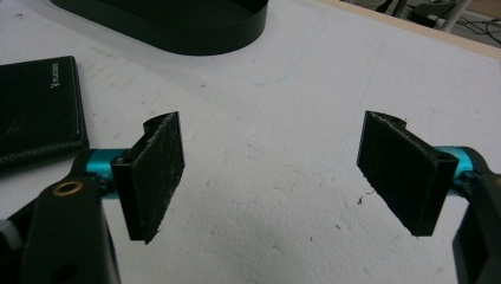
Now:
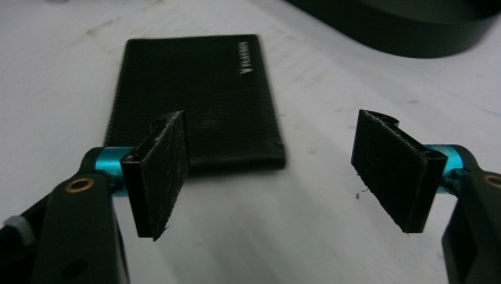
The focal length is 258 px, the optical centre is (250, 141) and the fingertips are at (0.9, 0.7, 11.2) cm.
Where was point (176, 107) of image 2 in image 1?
out of view
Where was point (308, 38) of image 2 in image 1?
[124, 53]
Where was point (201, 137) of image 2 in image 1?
[4, 143]
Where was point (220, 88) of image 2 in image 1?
[29, 102]
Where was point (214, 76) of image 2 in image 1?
[24, 93]
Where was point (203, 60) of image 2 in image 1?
[15, 82]
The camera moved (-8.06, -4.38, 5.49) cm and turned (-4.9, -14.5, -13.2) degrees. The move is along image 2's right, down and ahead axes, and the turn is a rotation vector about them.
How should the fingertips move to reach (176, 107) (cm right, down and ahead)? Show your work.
Same point in image 1: out of view, so can't triangulate
Depth by eye ≈ 15.4 cm
Right of the camera = (x - centre x) · depth / focal length = (176 - 250) · 15.4 / 258 = -4.4 cm
Down from the camera = (y - centre y) · depth / focal length = (107 - 141) · 15.4 / 258 = -2.0 cm
From the fingertips = (right, down, depth) - fingertips = (-4.4, -2.0, 15.4) - (0.9, 0.7, 11.2) = (-5.3, -2.7, 4.2) cm
If I closed now, would that point be between the fingertips? no
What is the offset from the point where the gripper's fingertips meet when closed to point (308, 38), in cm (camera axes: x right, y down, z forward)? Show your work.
Same point in image 1: (124, 53)
Lens distortion: small
Corrected for the turn = (124, 53) rotated by (4.9, 14.5, 13.2) degrees = (218, 17)
Parallax in x = 218 - 308 = -90 px
Pixels from centre = 218 - 250 = -32 px
Depth = (focal length · move right - pixels from centre · move ahead) / parallax = (258 · (-8.06) - (-32) · 5.49) / (-90) = (-2079.48 - (-175.68)) / (-90) = -1903.8 / (-90) = 21.2 cm
Right of the camera = (x - centre x) · depth / focal length = (308 - 250) · 21.2 / 258 = 4.8 cm
Down from the camera = (y - centre y) · depth / focal length = (38 - 141) · 21.2 / 258 = -8.5 cm
From the fingertips = (right, down, depth) - fingertips = (4.8, -8.5, 21.2) - (0.9, 0.7, 11.2) = (3.9, -9.2, 10.0) cm
If I closed now, would that point be between the fingertips? no
